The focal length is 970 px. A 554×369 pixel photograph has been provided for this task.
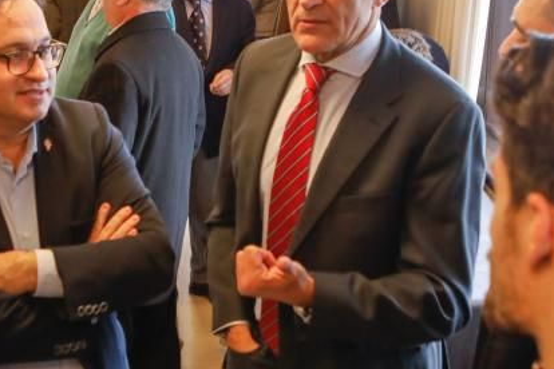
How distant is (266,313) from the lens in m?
1.92

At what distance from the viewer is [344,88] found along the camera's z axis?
184 cm

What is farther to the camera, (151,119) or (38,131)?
(151,119)

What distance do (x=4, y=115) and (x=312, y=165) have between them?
1.86 ft

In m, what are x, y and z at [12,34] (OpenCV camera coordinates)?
(-0.48, -0.27, 1.73)

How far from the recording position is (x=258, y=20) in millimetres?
4702

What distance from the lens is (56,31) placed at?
12.6 feet

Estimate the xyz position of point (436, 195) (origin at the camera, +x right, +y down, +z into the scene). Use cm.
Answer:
(28, 2, 171)

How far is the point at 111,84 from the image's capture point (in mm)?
2684

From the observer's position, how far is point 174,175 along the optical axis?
9.73ft

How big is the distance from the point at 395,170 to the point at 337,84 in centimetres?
23

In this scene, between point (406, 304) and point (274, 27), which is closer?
point (406, 304)

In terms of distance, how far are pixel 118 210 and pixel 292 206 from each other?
0.33 meters

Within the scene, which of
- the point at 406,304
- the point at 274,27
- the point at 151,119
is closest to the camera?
the point at 406,304

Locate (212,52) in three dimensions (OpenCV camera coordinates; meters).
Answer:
(-0.26, -0.53, 3.91)

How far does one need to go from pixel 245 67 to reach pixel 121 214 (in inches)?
16.8

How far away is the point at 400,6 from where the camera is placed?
19.5 ft

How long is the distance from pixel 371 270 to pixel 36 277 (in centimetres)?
60

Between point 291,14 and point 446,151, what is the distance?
434 millimetres

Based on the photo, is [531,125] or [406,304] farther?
[406,304]

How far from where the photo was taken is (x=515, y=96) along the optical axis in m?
0.90

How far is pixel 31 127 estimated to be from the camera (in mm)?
1792

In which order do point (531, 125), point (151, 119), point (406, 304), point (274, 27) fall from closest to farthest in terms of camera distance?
point (531, 125) → point (406, 304) → point (151, 119) → point (274, 27)
